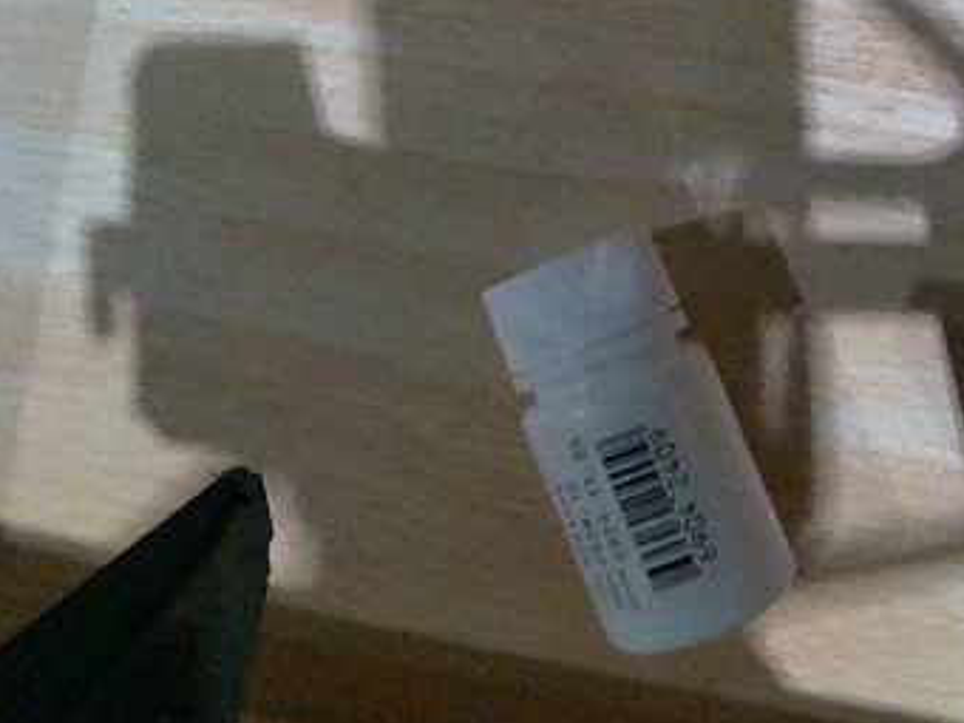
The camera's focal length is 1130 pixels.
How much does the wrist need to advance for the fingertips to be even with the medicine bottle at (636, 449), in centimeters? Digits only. 3.4
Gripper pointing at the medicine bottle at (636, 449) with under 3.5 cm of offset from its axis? Yes.
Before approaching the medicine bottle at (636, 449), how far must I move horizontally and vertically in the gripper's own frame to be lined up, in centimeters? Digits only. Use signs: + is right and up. [-0.7, -2.1]
